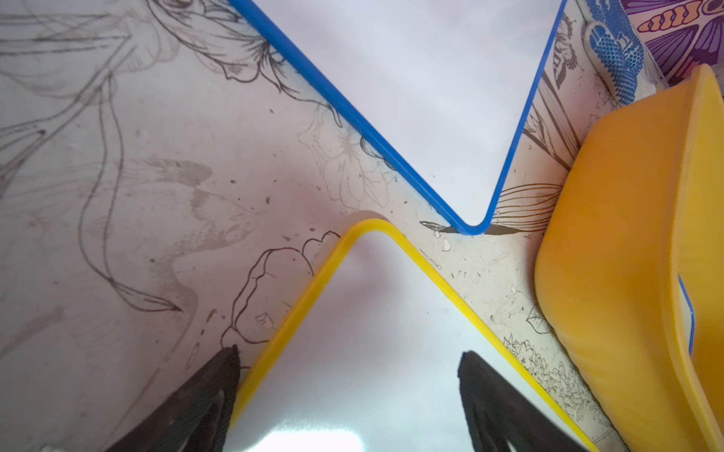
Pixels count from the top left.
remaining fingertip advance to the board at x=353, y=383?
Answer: About 0.3 inches.
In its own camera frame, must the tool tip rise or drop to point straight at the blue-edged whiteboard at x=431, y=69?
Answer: Up.
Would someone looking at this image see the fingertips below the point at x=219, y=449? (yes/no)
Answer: No.
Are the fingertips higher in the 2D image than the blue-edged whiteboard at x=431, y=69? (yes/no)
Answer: No.
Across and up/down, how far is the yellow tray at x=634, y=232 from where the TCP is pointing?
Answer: Right 6.1 inches, then up 0.8 inches.
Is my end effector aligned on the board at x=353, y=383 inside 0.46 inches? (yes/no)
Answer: No.
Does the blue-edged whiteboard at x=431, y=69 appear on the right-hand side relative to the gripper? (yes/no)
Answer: Yes.
